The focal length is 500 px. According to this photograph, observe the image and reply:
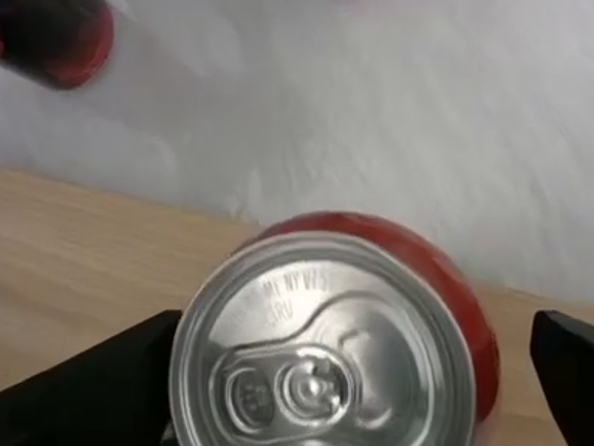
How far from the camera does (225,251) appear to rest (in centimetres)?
22.3

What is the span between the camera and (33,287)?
250mm

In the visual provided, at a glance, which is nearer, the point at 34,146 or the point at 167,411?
the point at 167,411

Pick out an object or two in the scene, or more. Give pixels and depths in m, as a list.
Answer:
- red can (328, 370): 0.078 m

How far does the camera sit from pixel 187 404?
8.4cm

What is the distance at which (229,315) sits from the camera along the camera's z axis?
84 mm

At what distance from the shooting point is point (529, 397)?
18.0cm

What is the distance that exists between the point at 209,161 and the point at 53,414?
0.223 meters

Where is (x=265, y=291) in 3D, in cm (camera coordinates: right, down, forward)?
(-0.5, 1.2, 8.3)

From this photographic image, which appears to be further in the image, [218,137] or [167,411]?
[218,137]

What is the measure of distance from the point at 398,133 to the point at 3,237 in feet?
0.680

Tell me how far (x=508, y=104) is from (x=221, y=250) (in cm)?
15.1

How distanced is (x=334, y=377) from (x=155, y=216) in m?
0.174

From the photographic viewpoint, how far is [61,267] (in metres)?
0.247

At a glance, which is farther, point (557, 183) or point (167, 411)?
point (557, 183)

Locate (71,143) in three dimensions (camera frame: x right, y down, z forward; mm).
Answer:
(-135, -48, 305)

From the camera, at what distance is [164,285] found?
229 mm

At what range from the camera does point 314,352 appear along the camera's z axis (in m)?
0.079
